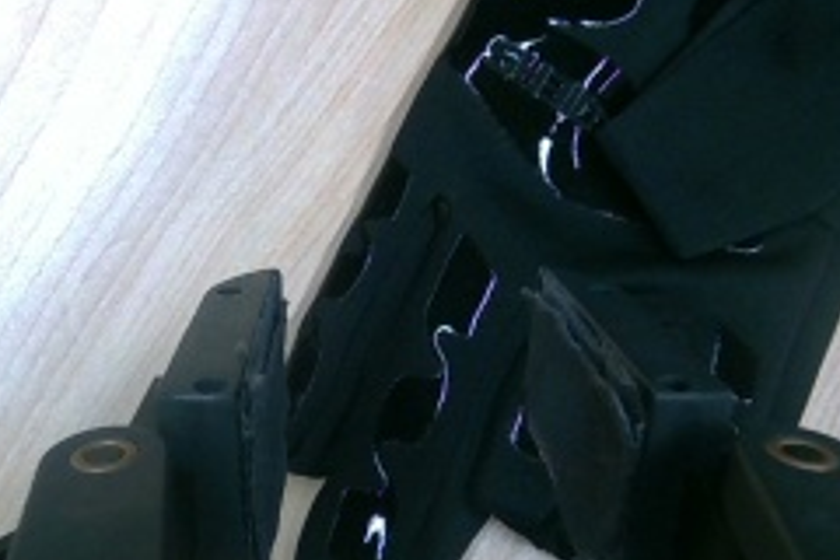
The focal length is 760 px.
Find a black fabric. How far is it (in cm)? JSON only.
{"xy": [663, 141], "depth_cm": 14.8}
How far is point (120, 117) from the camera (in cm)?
15.4
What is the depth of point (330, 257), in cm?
15.5
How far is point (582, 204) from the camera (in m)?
0.148
